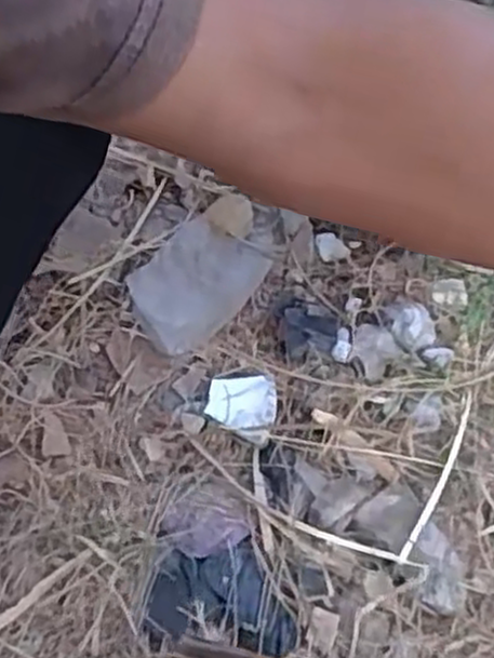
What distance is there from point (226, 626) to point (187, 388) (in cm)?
17.3

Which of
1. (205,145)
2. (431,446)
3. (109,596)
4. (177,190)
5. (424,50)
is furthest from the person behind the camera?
(177,190)

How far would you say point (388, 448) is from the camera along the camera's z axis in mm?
548

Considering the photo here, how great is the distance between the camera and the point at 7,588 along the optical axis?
506 millimetres

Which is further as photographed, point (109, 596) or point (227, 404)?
point (227, 404)

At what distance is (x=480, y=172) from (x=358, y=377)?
35.5 centimetres

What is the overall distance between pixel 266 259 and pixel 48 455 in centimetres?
22.6

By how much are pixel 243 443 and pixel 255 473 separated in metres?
0.029

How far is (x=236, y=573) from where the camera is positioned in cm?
51.9

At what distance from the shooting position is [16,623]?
1.612 feet

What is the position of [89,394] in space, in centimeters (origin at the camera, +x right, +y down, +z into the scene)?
(-11.6, 4.8, 58.3)

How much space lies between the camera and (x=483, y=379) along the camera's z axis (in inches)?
22.58

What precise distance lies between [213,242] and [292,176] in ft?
1.264

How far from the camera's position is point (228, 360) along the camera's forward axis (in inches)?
23.69

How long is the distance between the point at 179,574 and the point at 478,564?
7.54 inches

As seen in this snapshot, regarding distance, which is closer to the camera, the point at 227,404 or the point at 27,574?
the point at 27,574

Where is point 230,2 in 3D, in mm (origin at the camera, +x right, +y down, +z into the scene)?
(-5, -95, 226)

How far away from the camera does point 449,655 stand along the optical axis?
1.634ft

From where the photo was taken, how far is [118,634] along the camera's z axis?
0.498 m

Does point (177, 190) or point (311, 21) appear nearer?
point (311, 21)

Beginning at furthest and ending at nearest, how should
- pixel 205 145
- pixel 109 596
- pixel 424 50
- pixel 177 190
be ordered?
pixel 177 190 > pixel 109 596 > pixel 205 145 > pixel 424 50

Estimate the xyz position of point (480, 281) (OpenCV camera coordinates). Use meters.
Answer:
(0.178, -0.037, 0.618)

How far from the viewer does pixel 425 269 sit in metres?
0.620
